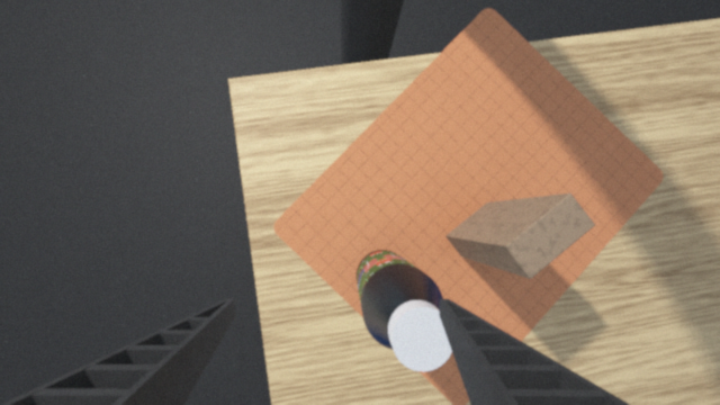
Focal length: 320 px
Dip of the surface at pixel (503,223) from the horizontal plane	90°
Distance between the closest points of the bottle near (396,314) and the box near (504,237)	5 centimeters
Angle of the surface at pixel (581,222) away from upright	90°
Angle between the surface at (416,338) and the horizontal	0°
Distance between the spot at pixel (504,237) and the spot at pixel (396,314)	10 centimeters
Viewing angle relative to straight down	4°
